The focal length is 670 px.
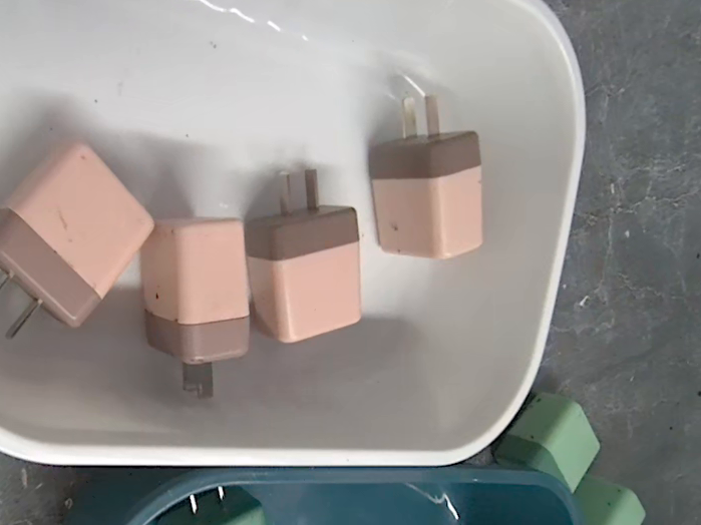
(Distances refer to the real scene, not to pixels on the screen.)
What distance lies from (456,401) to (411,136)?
0.109 metres

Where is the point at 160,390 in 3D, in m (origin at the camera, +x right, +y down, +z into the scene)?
(-0.073, 0.046, 0.249)

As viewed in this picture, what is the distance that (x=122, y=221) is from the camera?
218mm

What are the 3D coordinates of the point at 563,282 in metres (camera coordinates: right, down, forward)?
(0.108, 0.013, 0.406)

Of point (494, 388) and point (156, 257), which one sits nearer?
point (156, 257)

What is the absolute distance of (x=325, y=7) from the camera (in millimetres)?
279

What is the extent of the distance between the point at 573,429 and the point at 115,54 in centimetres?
28.7

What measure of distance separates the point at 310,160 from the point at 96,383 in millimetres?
125

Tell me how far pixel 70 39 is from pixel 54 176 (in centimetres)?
5.1

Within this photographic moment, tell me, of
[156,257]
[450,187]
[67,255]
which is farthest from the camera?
[450,187]

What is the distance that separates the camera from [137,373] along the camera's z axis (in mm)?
246

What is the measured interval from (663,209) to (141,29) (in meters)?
0.331

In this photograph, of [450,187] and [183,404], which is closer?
[183,404]

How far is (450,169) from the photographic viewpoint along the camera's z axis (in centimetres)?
29.6

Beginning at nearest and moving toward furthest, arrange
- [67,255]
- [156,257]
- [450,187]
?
1. [67,255]
2. [156,257]
3. [450,187]

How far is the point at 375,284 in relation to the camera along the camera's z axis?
0.320 meters

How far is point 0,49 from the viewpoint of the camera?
0.213 m

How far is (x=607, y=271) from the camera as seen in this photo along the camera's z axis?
42.9cm

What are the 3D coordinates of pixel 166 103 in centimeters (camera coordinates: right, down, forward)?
(-6.9, -5.5, 25.1)

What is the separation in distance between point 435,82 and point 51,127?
173mm

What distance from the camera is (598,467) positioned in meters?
0.443

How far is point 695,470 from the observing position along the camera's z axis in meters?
0.512
